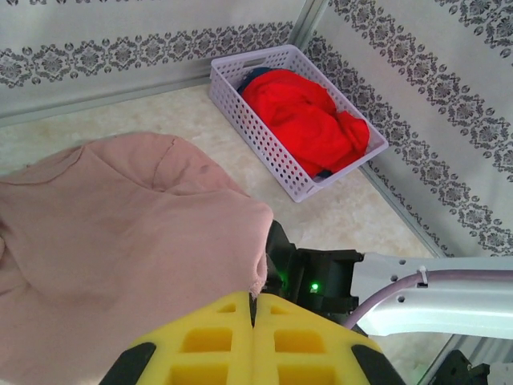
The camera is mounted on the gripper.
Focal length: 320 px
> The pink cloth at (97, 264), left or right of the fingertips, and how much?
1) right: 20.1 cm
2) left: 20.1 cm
2)
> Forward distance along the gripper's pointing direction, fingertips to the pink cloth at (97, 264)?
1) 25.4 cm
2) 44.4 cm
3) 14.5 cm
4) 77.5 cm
1)
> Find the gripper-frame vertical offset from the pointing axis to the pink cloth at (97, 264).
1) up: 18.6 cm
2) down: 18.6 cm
2)
